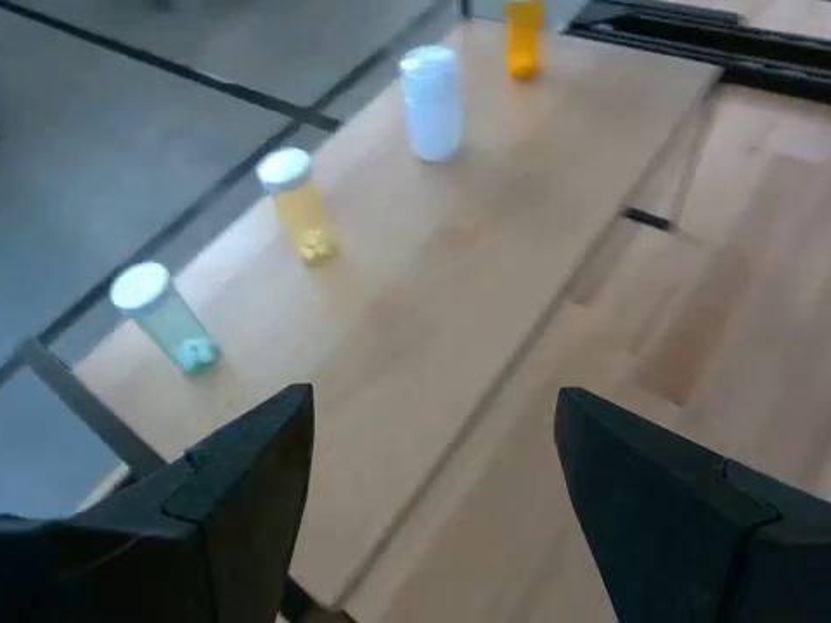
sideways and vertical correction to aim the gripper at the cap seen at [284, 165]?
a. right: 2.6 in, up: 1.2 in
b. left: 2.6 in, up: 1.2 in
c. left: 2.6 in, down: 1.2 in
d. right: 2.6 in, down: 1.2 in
b
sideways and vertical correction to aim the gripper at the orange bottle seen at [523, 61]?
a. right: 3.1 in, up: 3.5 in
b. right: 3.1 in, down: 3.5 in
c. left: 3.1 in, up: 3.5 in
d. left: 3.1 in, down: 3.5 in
a
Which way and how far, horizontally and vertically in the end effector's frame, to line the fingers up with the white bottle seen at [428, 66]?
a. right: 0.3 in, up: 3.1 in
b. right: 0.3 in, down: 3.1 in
a
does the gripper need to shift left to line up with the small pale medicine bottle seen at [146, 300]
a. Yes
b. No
a
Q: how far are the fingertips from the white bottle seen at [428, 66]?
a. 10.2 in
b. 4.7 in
a
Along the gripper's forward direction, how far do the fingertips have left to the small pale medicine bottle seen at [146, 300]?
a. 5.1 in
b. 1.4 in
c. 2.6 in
a
